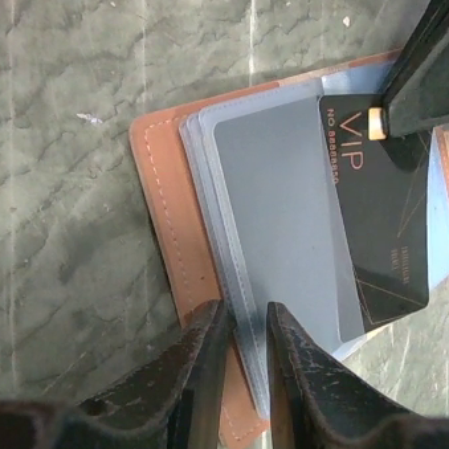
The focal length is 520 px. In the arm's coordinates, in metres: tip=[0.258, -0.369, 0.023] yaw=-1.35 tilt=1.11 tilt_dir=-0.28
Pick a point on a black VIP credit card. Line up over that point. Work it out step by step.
Black VIP credit card: at (378, 174)
Spot straight below the gripper: (245, 314)
Gap right in the image ≈ 0.059 m
Gap up in the image ≈ 0.047 m
Image right, in the arm's axes = (cos(yaw), sin(yaw)) = (cos(-1.35), sin(-1.35)) = (0.219, -0.976)
Image up, in the arm's axes = (-sin(yaw), cos(yaw)) = (0.976, 0.219)
Move = gap right * image right + gap up * image up = 0.059 * (0.219, -0.976) + 0.047 * (0.976, 0.219) = (0.059, -0.047) m
Target = tip + move = (0.258, -0.369) + (0.059, -0.047) = (0.317, -0.416) m
Length of the move = sqrt(0.059^2 + (-0.047)^2) = 0.075 m
Lined up already (within 0.02 m)? 0.075 >= 0.02, so no
